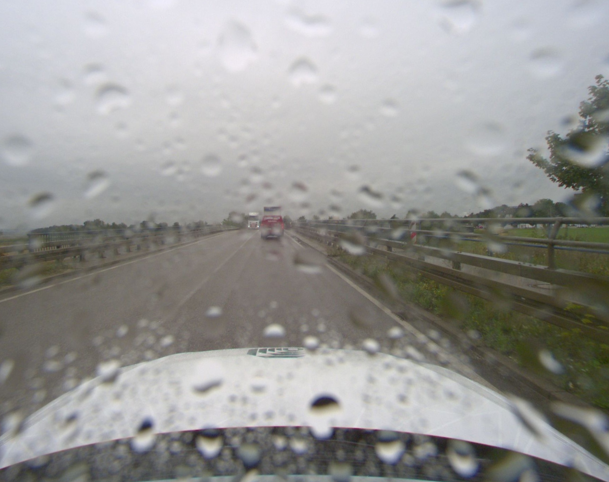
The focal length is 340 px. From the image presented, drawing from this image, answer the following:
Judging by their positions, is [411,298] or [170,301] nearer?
[170,301]

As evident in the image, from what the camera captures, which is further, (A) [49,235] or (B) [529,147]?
(B) [529,147]

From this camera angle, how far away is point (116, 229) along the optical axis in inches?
628

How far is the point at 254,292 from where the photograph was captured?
7197 millimetres

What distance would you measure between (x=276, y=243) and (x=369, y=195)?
853 centimetres

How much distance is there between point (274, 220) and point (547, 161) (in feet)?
56.5

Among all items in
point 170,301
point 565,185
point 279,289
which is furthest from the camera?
point 565,185

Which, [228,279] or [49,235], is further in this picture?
[49,235]

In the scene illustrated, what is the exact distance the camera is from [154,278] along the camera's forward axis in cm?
876

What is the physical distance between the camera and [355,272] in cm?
962

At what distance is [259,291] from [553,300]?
494cm

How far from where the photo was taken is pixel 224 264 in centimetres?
1167

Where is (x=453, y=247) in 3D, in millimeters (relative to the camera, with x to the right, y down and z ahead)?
(5000, 185, 12425)

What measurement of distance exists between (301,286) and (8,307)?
18.3 feet

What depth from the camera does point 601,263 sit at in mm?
8123

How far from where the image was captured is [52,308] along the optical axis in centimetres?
559

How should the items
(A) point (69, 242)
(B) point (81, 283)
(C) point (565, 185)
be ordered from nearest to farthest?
1. (B) point (81, 283)
2. (A) point (69, 242)
3. (C) point (565, 185)

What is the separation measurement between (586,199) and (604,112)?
113 inches

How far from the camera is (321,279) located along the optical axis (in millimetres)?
8796

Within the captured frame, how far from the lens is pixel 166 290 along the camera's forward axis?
7257mm

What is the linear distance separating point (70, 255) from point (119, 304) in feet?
20.0

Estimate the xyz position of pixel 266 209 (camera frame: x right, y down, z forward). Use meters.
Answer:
(-5.83, -4.56, 49.26)

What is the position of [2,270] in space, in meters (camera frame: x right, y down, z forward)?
(-7.23, 0.70, 7.54)
